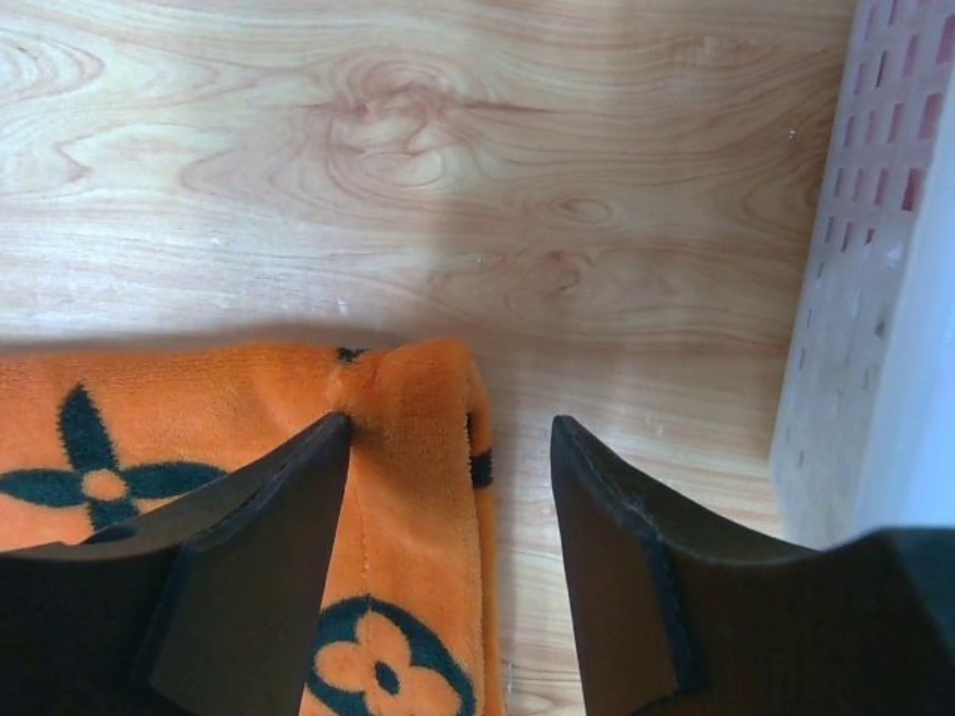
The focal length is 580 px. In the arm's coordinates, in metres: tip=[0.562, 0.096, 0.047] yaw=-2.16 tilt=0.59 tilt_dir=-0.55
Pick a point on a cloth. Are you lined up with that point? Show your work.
Cloth: pixel (111, 433)
Spot straight below the gripper: (448, 430)
Gap right in the image ≈ -0.091 m
Gap up in the image ≈ -0.003 m
Image right, in the arm's axes = (cos(yaw), sin(yaw)) = (cos(-2.16), sin(-2.16)) = (-0.556, -0.831)
Image up, in the arm's axes = (-sin(yaw), cos(yaw)) = (0.831, -0.556)
Move = gap right * image right + gap up * image up = -0.091 * (-0.556, -0.831) + (-0.003) * (0.831, -0.556) = (0.048, 0.077) m
Goal = tip + move = (0.562, 0.096) + (0.048, 0.077) = (0.610, 0.173) m
Distance to move = sqrt(0.048^2 + 0.077^2) = 0.091 m
Lined up (within 0.02 m)? 0.091 >= 0.02, so no
